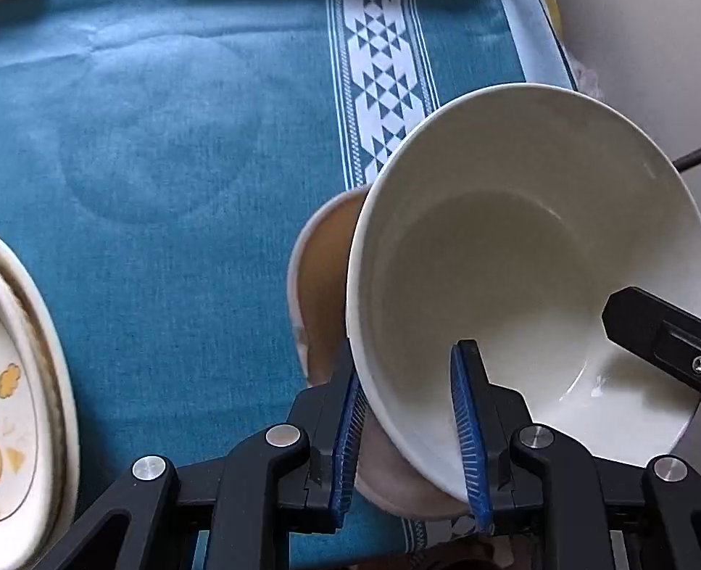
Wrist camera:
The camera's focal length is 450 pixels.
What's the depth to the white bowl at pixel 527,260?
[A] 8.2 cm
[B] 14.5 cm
B

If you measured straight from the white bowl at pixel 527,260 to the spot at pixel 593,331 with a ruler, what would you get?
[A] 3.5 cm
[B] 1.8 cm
A

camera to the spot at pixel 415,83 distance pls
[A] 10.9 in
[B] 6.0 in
A

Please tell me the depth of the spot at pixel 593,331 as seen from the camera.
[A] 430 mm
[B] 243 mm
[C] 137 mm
C

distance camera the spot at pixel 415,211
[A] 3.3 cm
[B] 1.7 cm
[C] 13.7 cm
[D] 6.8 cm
C

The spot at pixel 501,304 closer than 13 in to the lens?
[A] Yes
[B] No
A

